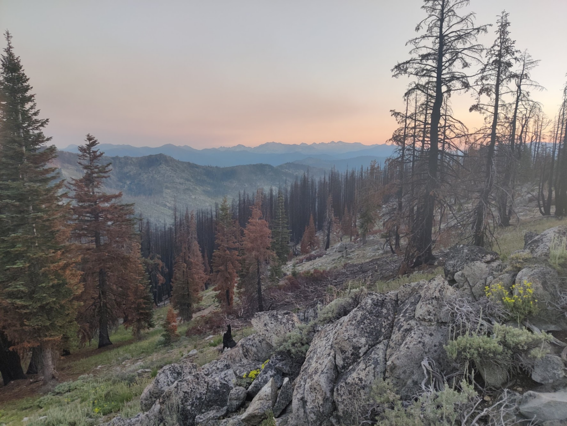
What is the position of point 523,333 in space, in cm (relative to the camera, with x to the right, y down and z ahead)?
(284, 142, 300)

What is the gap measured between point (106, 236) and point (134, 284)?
5362 millimetres

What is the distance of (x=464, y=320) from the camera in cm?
356

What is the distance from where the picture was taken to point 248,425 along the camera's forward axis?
4.13m

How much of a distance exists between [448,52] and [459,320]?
1205cm

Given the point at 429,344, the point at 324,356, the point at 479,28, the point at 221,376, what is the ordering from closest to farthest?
the point at 429,344 → the point at 324,356 → the point at 221,376 → the point at 479,28

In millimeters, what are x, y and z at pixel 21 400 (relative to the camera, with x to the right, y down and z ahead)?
(-11225, 8001, 10844)

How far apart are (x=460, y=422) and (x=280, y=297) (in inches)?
662

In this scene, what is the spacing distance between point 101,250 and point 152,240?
64.4m

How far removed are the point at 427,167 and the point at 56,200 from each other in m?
18.9

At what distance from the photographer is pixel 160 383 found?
5957mm

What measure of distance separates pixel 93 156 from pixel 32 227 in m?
8.41

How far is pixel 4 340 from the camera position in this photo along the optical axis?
519 inches

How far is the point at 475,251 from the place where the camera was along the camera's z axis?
6.39 meters

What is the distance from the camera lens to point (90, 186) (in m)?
18.5

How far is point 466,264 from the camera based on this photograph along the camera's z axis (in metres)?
5.98

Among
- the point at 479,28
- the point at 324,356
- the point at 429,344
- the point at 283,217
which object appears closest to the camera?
the point at 429,344

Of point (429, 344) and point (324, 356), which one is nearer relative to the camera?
point (429, 344)

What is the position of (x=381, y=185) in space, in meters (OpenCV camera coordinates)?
(6.18, -1.72, 15.94)

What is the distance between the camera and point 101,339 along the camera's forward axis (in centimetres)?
2036

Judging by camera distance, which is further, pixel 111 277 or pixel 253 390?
pixel 111 277

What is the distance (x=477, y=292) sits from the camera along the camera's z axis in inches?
194

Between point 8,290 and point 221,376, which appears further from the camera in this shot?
point 8,290
